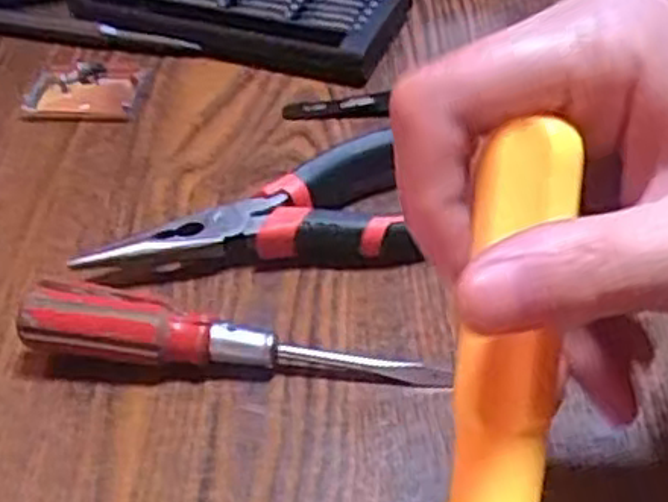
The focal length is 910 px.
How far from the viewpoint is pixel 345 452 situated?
0.906 feet

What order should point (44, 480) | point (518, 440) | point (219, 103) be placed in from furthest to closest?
point (219, 103), point (44, 480), point (518, 440)

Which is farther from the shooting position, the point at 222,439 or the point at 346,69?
the point at 346,69

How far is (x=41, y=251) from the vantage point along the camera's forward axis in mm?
348

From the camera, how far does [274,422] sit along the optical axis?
0.286 metres

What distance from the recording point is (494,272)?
0.149 meters

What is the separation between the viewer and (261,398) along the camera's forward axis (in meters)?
0.295

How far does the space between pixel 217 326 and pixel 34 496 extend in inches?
2.99

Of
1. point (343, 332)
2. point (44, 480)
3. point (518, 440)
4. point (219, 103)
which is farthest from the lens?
point (219, 103)

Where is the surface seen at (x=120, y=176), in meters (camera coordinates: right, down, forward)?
(-0.087, -0.030, 0.375)

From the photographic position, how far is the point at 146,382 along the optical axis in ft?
0.987

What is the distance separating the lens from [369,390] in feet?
0.963

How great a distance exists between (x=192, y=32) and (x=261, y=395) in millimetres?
203

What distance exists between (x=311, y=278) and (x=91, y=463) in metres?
0.100

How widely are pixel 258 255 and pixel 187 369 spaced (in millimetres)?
55

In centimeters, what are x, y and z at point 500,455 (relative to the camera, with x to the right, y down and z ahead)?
(3.1, 3.8, 16.7)

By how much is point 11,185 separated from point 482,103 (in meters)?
0.260

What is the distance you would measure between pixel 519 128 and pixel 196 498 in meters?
0.158

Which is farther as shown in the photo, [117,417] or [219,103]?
[219,103]

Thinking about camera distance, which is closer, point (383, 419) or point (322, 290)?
point (383, 419)

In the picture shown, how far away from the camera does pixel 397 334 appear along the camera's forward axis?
311mm

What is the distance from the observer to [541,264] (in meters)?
0.151

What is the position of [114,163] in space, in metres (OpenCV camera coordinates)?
(-0.090, -0.036, 0.381)
